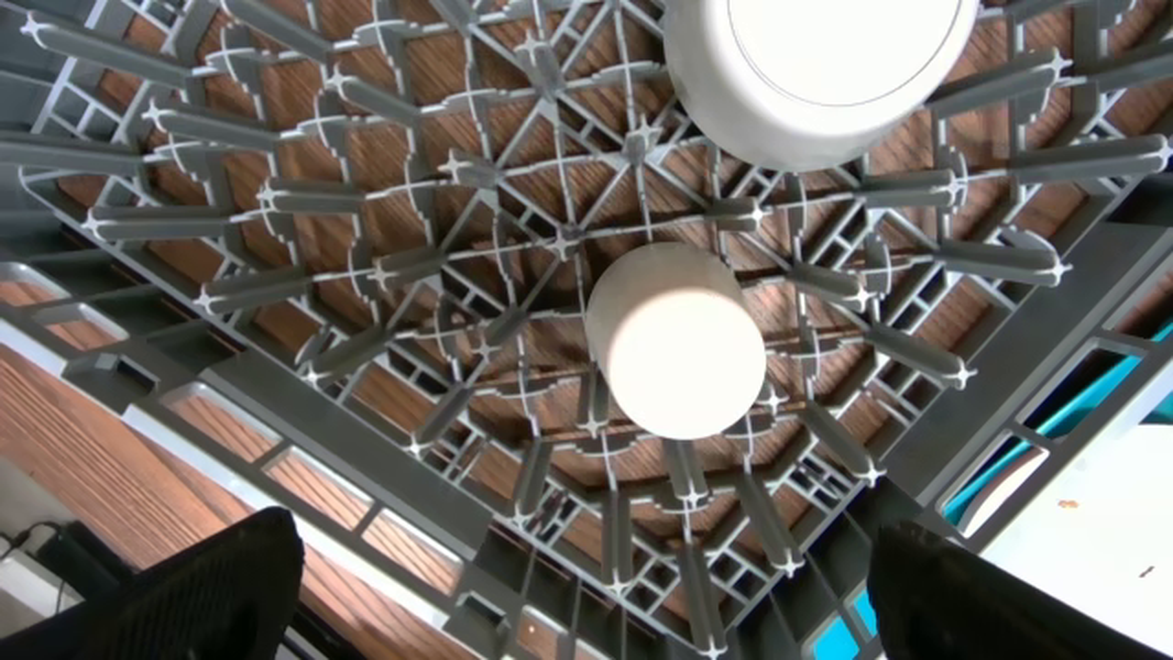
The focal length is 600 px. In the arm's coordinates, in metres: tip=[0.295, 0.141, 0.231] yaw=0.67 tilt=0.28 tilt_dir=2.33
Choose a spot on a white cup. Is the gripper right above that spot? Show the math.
White cup: pixel (803, 74)
Where the gripper would land: (594, 358)
Error right in the image ≈ 0.075 m
Error up in the image ≈ 0.104 m
Image right, in the arm's axes = (cos(yaw), sin(yaw)) = (cos(0.67), sin(0.67)) = (0.784, 0.621)
Image up, in the arm's axes = (-sin(yaw), cos(yaw)) = (-0.621, 0.784)
Move = error right × image right + error up × image up = 0.075 × (0.784, 0.621) + 0.104 × (-0.621, 0.784) = (-0.006, 0.128) m
Target = tip + move = (0.295, 0.141) + (-0.006, 0.128) = (0.289, 0.269) m
Distance to move = √((-0.006)² + 0.128²) = 0.128 m
Lined up (within 0.02 m)? 0.128 ≥ 0.02, so no
